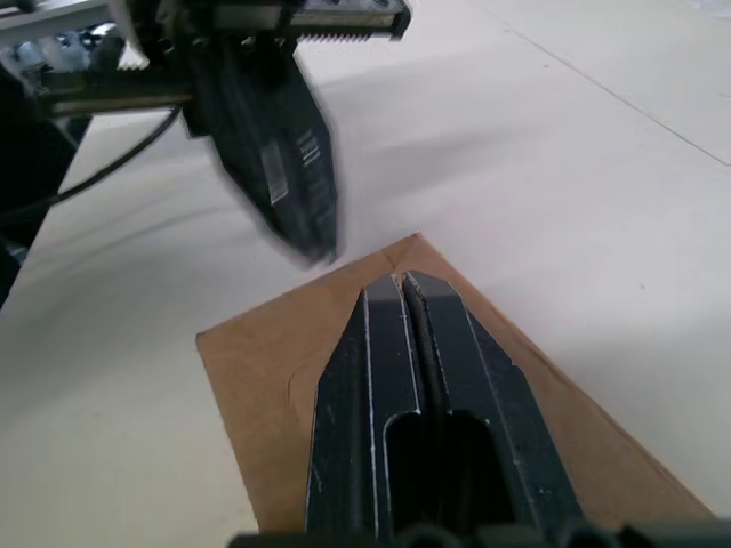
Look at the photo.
Looking through the camera, the brown cardboard at 267,378 is about 0.10m away.
The scene depth at the spot at pixel 645,117 is 0.26m.
Depth comparison of the spot at pixel 242,33 and the spot at pixel 446,211: the farther is the spot at pixel 446,211.
Relative to the camera, the spot at pixel 379,305 sits at a depth of 0.08m.
The real-world distance between the spot at pixel 242,33 and the brown cardboard at 267,378 is approximately 0.10m.
